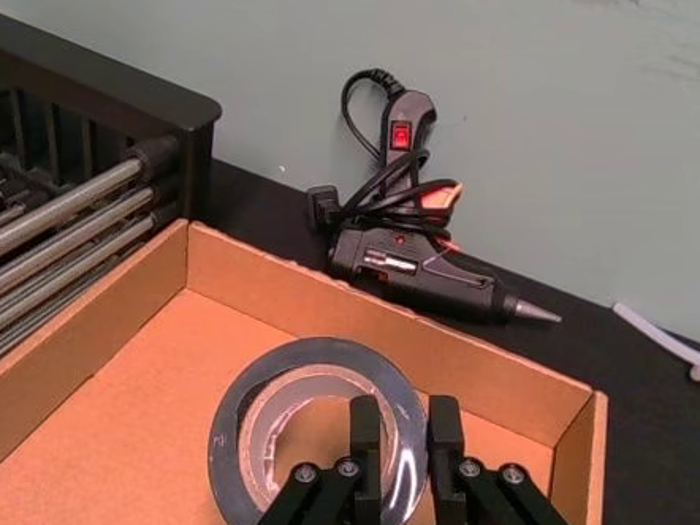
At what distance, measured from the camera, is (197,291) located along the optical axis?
313mm

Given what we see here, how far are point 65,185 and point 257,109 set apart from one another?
120 millimetres

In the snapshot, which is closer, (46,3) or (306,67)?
(306,67)

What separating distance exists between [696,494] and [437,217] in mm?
172

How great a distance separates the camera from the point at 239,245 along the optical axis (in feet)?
0.946

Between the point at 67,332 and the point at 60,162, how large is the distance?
123 millimetres

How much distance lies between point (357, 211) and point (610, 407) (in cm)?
15.8

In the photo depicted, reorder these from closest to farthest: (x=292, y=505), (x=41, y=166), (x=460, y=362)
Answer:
(x=292, y=505)
(x=460, y=362)
(x=41, y=166)

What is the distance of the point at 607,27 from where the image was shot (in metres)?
0.281

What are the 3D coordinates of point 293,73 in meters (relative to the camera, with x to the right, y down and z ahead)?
(-0.033, -0.111, 0.362)

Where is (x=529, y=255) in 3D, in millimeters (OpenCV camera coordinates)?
(106, -4, 362)

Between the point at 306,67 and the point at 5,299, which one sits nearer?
the point at 5,299

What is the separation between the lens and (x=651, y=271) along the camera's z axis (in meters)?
0.337

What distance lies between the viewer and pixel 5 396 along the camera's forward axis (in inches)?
8.60

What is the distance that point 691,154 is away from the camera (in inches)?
11.65

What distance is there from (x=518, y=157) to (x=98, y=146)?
215mm

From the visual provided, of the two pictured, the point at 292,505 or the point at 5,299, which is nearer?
the point at 292,505

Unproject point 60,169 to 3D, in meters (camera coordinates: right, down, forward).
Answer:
(-0.148, -0.048, 0.325)

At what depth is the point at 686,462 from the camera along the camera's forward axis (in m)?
0.281

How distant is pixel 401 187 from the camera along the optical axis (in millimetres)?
321

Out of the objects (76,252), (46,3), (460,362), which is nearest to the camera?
(76,252)

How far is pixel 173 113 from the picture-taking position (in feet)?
0.894

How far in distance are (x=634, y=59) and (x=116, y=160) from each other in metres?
0.255
